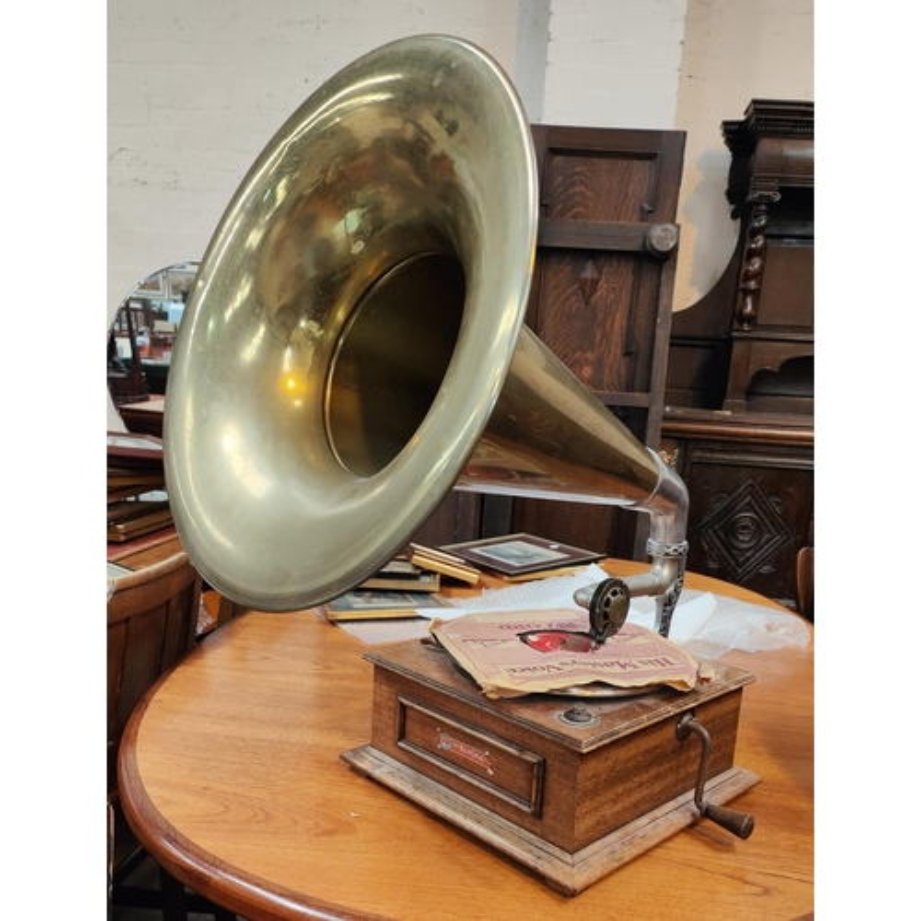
Tell me the distance between the camera and the picture frame at (522,553). -> approx. 1.89 m
Could you estimate how far the mirror at (148,334) is from the camera? -> approx. 2.94 m
What is the Euclidean distance between the spot at pixel (349,28) and the mirror at (148,334)? -> approx. 0.86 m
Is the separation between the horn elbow tube at (665,507) and the camera under 3 m? -> yep
